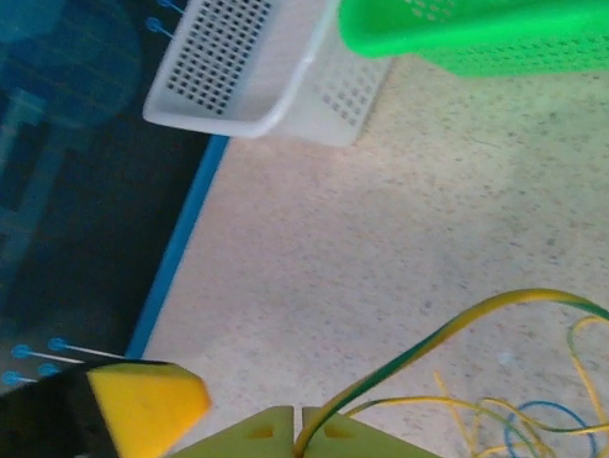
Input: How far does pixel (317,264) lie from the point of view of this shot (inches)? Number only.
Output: 16.6
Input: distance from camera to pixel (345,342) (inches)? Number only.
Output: 14.4
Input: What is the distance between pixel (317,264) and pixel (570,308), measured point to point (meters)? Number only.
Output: 0.212
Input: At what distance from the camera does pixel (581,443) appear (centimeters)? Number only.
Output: 22.9
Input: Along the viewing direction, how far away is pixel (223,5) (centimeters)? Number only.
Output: 63.5
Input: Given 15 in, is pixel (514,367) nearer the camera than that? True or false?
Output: true
